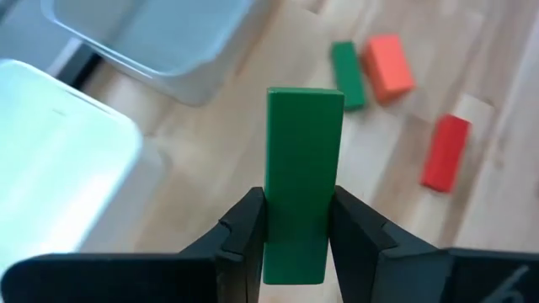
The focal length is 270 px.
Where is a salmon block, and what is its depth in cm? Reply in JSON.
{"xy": [388, 71], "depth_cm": 26.3}
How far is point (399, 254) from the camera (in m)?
0.060
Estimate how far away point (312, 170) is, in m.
0.090
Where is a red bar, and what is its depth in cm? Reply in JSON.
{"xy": [446, 152], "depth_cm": 25.9}
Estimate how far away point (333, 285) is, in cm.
24.2
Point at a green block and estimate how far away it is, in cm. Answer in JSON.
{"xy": [304, 108], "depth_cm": 8.5}
